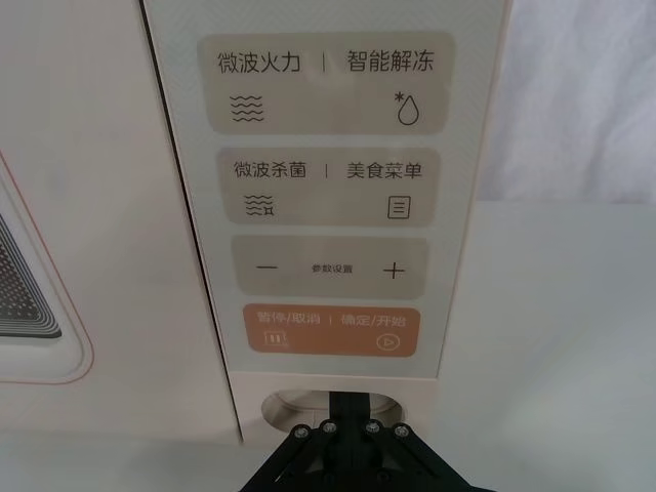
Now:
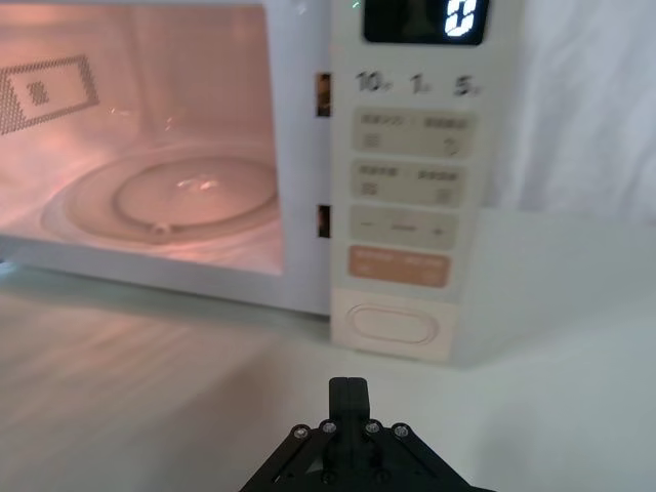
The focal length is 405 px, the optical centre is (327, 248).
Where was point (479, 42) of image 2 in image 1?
out of view
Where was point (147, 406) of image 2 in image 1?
out of view
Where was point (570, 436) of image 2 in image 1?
out of view
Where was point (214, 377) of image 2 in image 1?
out of view
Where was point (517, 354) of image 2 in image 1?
[516, 410]
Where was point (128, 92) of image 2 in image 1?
out of view
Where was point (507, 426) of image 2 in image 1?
out of view
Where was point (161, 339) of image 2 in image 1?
out of view
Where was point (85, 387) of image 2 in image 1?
out of view
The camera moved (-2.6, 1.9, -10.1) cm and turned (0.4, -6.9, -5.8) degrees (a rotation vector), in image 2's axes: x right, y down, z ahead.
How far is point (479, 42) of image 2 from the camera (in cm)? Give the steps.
Same point in image 1: out of view, so can't triangulate
Depth ≈ 16.8 cm
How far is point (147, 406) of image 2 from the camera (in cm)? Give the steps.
Same point in image 1: out of view, so can't triangulate
Depth ≈ 25.8 cm
